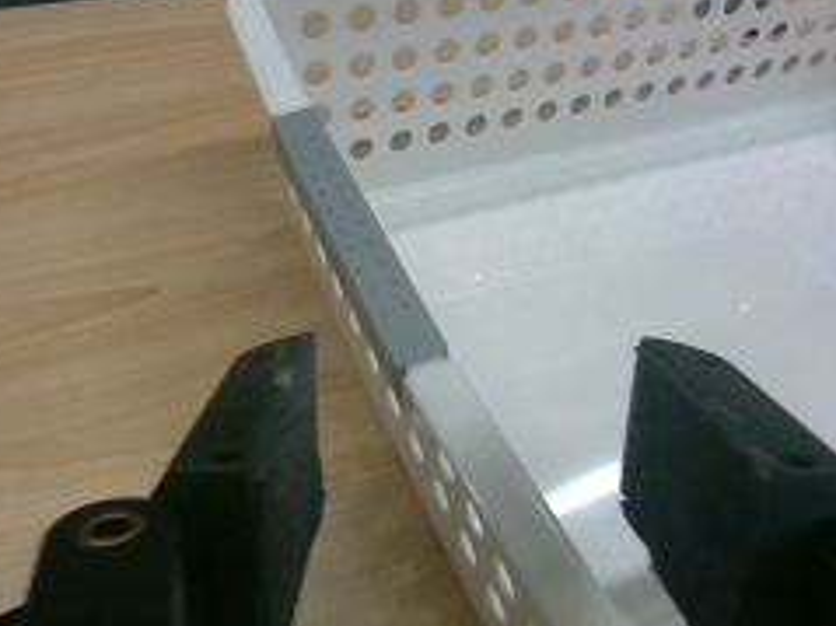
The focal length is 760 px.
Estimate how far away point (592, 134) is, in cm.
30.1
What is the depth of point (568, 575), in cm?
11.5
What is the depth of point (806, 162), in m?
0.314
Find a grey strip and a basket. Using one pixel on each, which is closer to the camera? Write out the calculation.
Grey strip: pixel (383, 295), depth ≈ 14.6 cm
Basket: pixel (743, 155), depth ≈ 31.3 cm
Compare the depths: 14.6 < 31.3
Closer: grey strip
